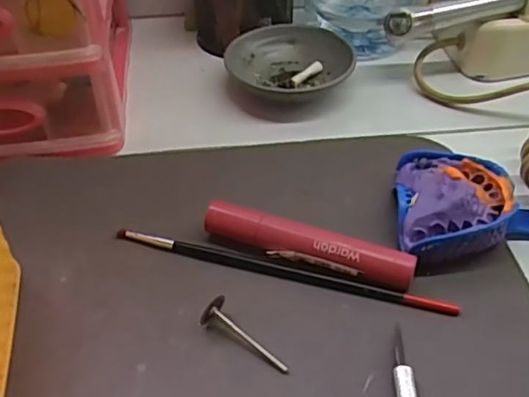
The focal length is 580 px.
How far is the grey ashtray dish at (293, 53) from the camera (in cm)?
42.2
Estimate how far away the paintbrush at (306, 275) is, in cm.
28.6
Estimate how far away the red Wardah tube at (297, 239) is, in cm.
28.6
